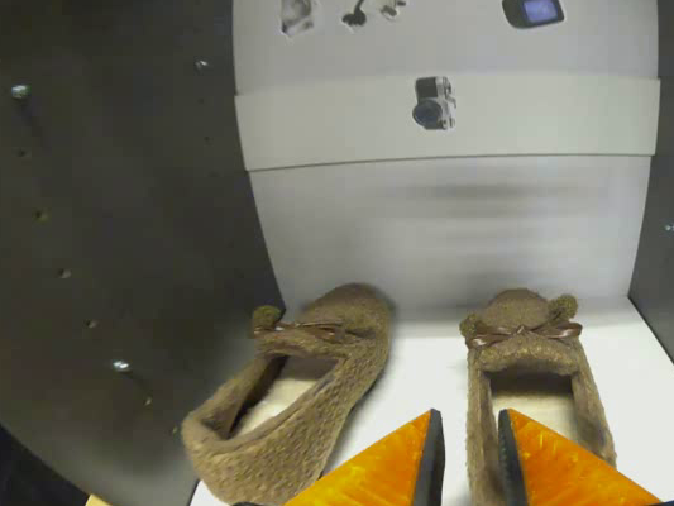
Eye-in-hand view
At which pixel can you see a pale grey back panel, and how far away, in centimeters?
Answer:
(457,228), 32.2cm
